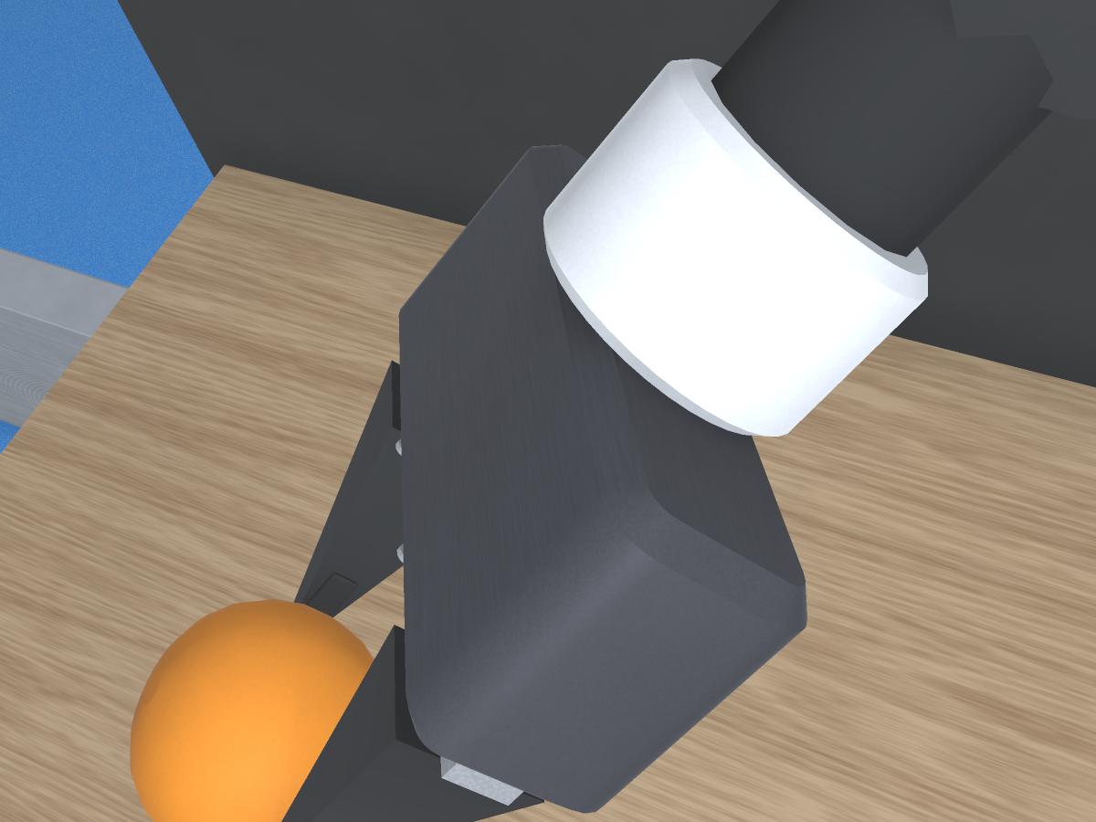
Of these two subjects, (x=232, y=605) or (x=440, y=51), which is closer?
(x=232, y=605)

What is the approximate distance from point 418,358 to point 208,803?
0.103 meters

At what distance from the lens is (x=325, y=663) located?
289 millimetres

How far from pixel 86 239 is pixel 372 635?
1.638m

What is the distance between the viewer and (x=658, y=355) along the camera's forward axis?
0.221 metres

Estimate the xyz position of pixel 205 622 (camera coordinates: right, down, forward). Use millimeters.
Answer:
(-77, 47, 298)

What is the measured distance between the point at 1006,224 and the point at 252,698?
0.276 m

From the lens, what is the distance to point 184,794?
278 mm

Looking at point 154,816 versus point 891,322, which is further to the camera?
point 154,816

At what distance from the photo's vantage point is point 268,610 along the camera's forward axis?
29.8cm

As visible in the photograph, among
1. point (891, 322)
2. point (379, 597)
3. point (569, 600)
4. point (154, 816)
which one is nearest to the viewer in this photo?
point (569, 600)

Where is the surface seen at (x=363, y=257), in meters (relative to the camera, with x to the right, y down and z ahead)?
(-0.078, -0.065, 0.560)

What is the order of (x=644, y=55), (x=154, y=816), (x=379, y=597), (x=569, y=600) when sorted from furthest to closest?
(x=379, y=597) → (x=644, y=55) → (x=154, y=816) → (x=569, y=600)

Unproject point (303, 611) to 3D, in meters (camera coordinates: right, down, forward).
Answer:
(-0.056, 0.046, 0.302)

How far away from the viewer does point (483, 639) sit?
206 mm

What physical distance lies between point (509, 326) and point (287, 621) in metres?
0.089

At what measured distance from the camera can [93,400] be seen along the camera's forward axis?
1.779 ft

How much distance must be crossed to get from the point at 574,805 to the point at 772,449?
26.5 cm

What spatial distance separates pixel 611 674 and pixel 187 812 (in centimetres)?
12.1

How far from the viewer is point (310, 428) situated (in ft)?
1.686

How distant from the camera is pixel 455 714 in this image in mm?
209

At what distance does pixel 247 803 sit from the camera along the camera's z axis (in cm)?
27.6

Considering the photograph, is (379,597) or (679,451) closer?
(679,451)
